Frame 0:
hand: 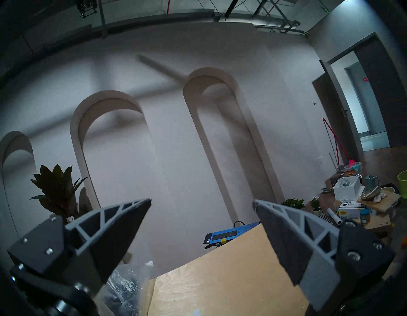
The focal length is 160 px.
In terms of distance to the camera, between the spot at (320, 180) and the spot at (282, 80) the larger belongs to the spot at (282, 80).
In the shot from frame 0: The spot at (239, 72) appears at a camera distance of 2.12 m.
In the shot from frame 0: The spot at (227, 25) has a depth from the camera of 2.30 m.
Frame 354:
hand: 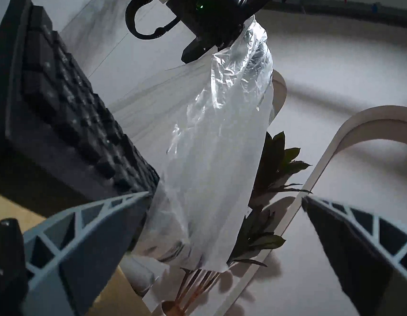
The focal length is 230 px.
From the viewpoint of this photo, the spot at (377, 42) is 1.60 m away.
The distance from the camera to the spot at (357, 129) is 1.61 m.
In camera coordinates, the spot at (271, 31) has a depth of 2.28 m.
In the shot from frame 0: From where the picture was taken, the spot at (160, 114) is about 1.72 m away.
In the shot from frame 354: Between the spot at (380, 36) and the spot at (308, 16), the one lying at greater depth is the spot at (308, 16).
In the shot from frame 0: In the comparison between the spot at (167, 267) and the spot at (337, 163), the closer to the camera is the spot at (167, 267).
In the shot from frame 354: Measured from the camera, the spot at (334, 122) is 1.54 m away.
